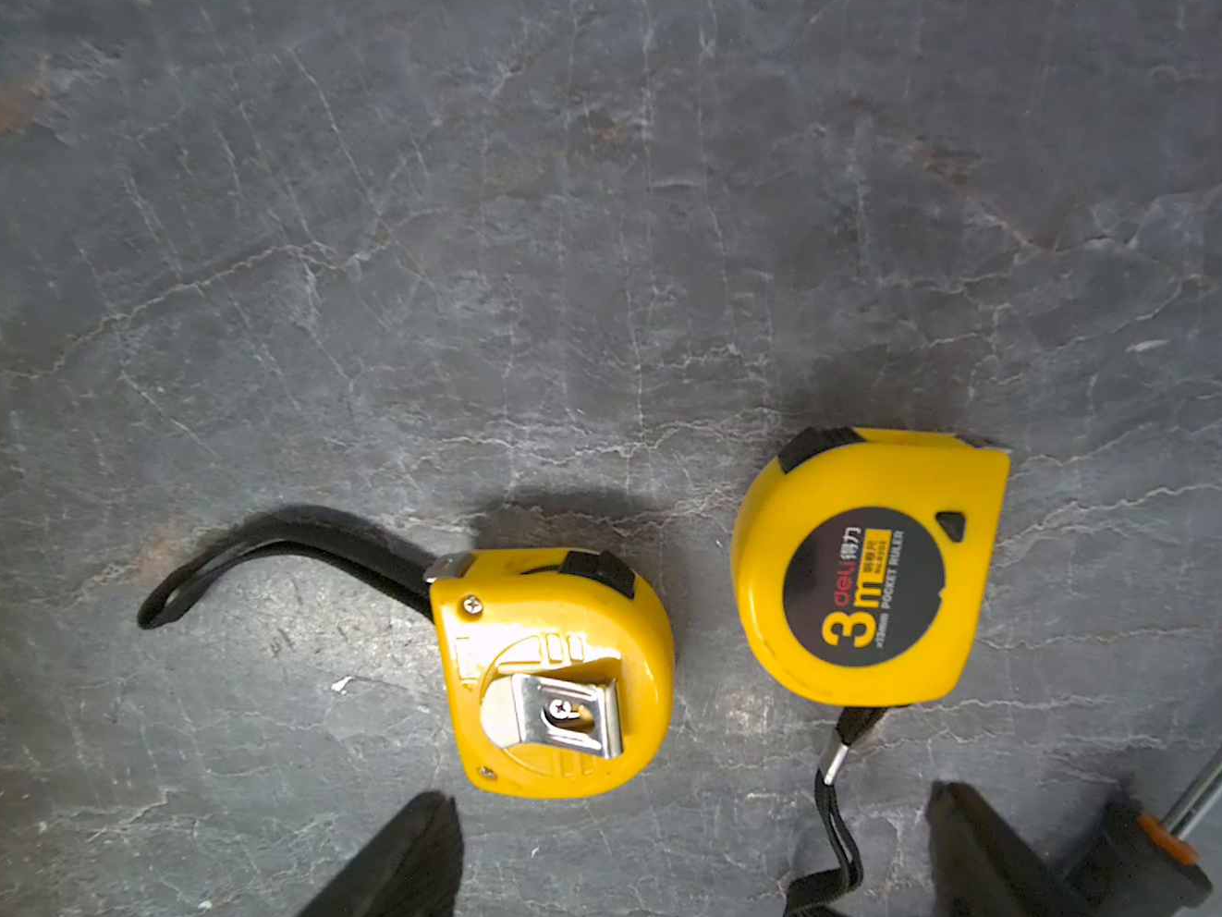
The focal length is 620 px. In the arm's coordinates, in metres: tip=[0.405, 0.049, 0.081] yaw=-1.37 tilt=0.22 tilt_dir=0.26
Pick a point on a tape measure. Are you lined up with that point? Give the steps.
Tape measure: at (863, 537)
Where the gripper would land: (696, 621)
Offset right in the image ≈ 0.035 m
Offset up in the image ≈ 0.033 m
Image right, in the arm's axes = (cos(yaw), sin(yaw)) = (cos(-1.37), sin(-1.37)) = (0.199, -0.980)
Image up, in the arm's axes = (-sin(yaw), cos(yaw)) = (0.980, 0.199)
Move = offset right × image right + offset up × image up = 0.035 × (0.199, -0.980) + 0.033 × (0.980, 0.199) = (0.039, -0.028) m
Target = tip + move = (0.405, 0.049) + (0.039, -0.028) = (0.444, 0.021) m
Distance to move = √(0.039² + (-0.028)²) = 0.048 m
Lined up (within 0.02 m)? 0.048 ≥ 0.02, so no
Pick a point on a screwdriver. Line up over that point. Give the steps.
Screwdriver: at (1135, 872)
Where the gripper would land: (696, 621)
Offset right in the image ≈ 0.115 m
Offset up in the image ≈ -0.055 m
Image right, in the arm's axes = (cos(yaw), sin(yaw)) = (cos(-1.37), sin(-1.37)) = (0.199, -0.980)
Image up, in the arm's axes = (-sin(yaw), cos(yaw)) = (0.980, 0.199)
Move = offset right × image right + offset up × image up = 0.115 × (0.199, -0.980) + (-0.055) × (0.980, 0.199) = (-0.031, -0.124) m
Target = tip + move = (0.405, 0.049) + (-0.031, -0.124) = (0.374, -0.075) m
Distance to move = √((-0.031)² + (-0.124)²) = 0.128 m
Lined up already (within 0.02 m)? 0.128 ≥ 0.02, so no
